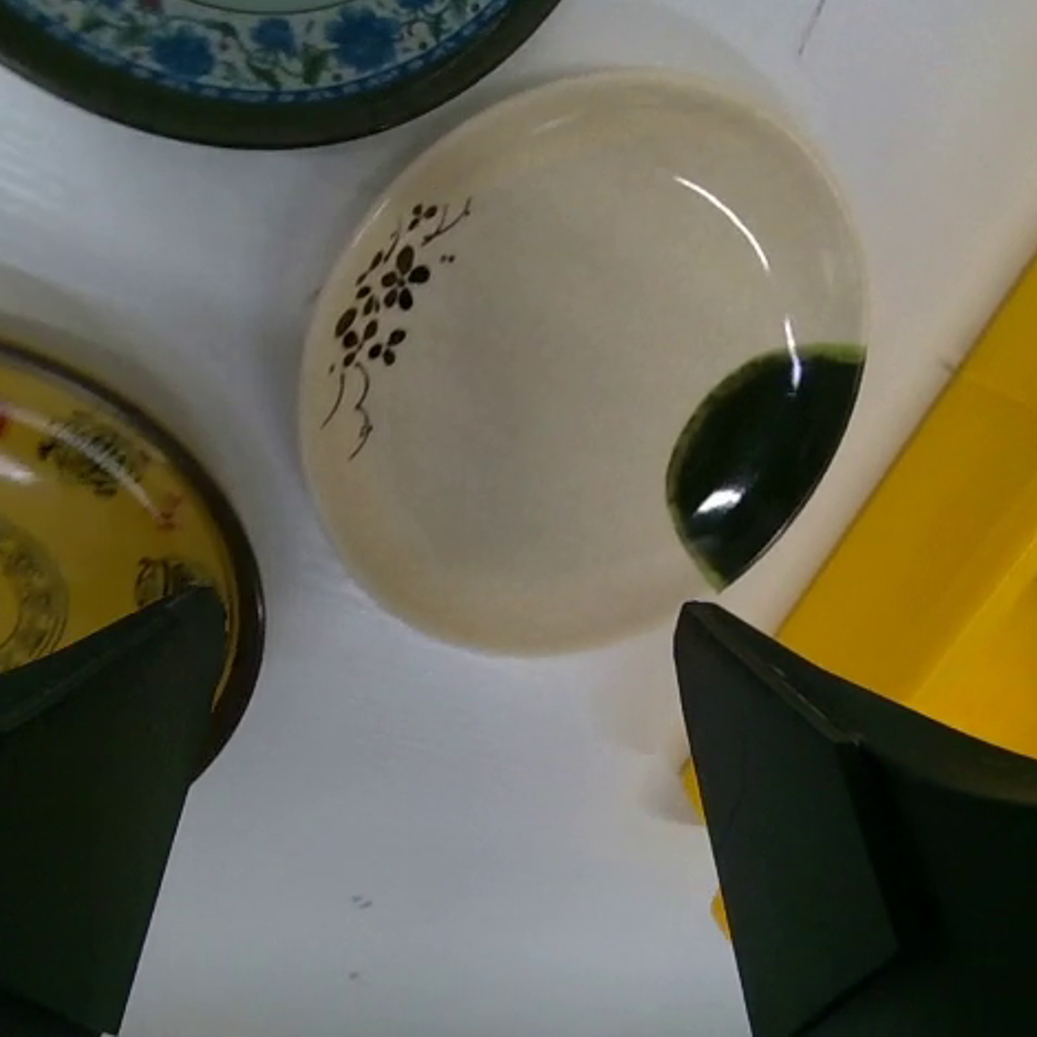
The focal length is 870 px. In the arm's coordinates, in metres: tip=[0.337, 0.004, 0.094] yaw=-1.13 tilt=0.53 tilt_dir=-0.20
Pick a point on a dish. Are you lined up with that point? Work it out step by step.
Dish: pixel (583, 354)
Spot straight below the gripper: (357, 454)
Offset right in the picture ≈ 0.061 m
Offset up in the picture ≈ 0.019 m
Picture right, in the arm's axes = (cos(yaw), sin(yaw)) = (cos(-1.13), sin(-1.13)) = (0.427, -0.904)
Picture up, in the arm's axes = (-sin(yaw), cos(yaw)) = (0.904, 0.427)
Move = offset right · picture right + offset up · picture up = 0.061 · (0.427, -0.904) + 0.019 · (0.904, 0.427) = (0.043, -0.047) m
Target = tip + move = (0.337, 0.004) + (0.043, -0.047) = (0.380, -0.043) m
Length of the move = √(0.043² + (-0.047)²) = 0.064 m
Lined up (within 0.02 m)? 0.064 ≥ 0.02, so no
